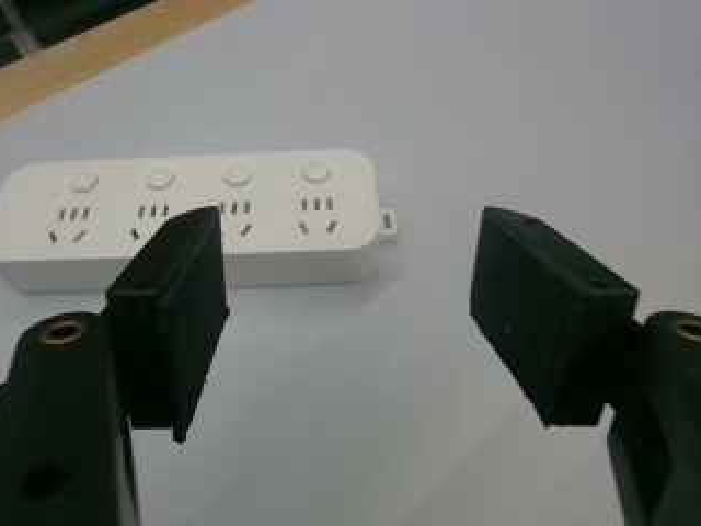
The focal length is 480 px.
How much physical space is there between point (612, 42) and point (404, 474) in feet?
1.168

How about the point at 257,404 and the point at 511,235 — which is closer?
the point at 511,235

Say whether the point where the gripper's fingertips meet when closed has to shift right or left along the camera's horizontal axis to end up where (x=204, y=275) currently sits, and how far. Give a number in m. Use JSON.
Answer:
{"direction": "left", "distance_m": 0.031}

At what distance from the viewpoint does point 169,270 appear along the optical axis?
3.13 inches

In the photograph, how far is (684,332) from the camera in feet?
0.247

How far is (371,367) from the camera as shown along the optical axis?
0.230 meters

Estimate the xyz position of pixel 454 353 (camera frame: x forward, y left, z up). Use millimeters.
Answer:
(234, -50, -44)

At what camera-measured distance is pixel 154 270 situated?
0.260 feet

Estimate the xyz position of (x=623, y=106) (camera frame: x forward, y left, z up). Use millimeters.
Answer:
(335, -185, 107)

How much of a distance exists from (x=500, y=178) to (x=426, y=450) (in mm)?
170

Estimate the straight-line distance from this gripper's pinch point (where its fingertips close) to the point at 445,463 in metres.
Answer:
0.132

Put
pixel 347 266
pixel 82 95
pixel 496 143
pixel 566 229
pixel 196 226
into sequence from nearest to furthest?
1. pixel 196 226
2. pixel 347 266
3. pixel 566 229
4. pixel 496 143
5. pixel 82 95

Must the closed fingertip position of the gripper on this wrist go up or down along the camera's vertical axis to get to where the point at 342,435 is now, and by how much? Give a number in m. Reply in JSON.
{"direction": "down", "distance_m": 0.075}

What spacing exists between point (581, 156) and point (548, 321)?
0.853ft

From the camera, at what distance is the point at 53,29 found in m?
1.572

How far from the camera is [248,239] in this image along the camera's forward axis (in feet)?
0.753

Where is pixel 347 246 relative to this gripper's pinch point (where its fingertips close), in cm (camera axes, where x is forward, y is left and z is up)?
(11.6, 0.4, 1.0)

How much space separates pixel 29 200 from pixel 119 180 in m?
0.048

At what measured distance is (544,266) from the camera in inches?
3.39

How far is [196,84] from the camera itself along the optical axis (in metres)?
0.345

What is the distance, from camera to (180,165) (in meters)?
0.255

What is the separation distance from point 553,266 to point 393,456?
0.149 metres

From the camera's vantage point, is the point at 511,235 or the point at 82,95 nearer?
the point at 511,235

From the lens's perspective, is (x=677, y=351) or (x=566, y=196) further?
(x=566, y=196)

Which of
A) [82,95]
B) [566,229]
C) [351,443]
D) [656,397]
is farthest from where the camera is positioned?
[82,95]

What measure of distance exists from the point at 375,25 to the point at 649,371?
380 millimetres

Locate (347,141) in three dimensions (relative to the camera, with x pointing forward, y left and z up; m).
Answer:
(0.315, 0.003, 0.080)
